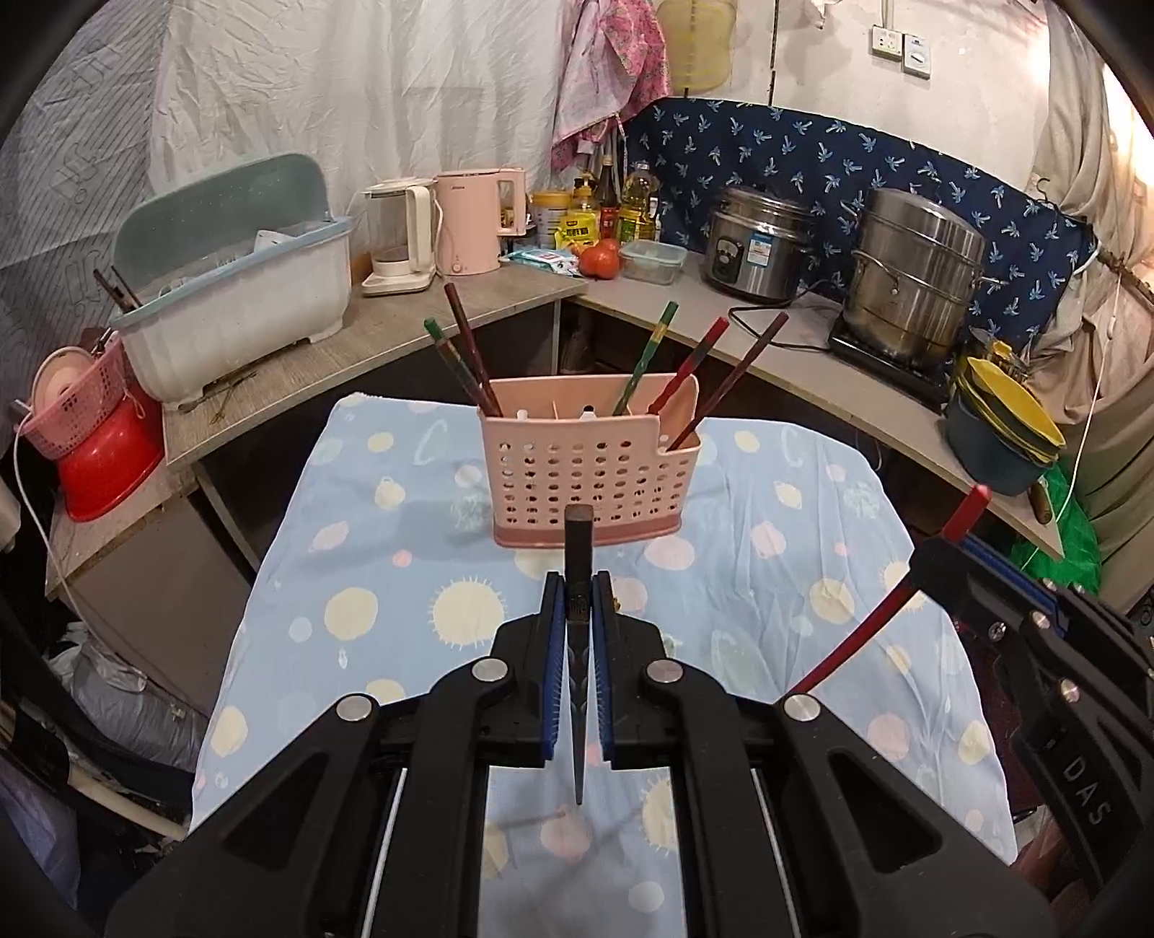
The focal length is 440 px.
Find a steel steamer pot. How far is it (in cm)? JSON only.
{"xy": [913, 275], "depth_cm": 57.0}
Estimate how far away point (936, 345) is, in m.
0.635
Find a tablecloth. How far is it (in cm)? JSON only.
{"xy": [373, 577], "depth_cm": 37.2}
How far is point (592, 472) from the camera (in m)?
0.367
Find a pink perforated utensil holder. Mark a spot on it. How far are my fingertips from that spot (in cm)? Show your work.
Where the fingertips would meet: pixel (577, 584), depth: about 13.1 cm
Pink perforated utensil holder: pixel (588, 476), depth: about 36.9 cm
Ahead = object depth - fingertip depth = 36.9 - 13.1 = 23.8 cm
Right of the fingertips: about 0.9 cm
Down from the fingertips: about -2.8 cm
Distance = sqrt(ahead^2 + right^2 + down^2) = sqrt(23.8^2 + 0.9^2 + (-2.8)^2) = 24.0 cm
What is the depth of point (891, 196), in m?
0.543
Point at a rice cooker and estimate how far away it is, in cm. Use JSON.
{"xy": [757, 244], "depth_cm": 84.2}
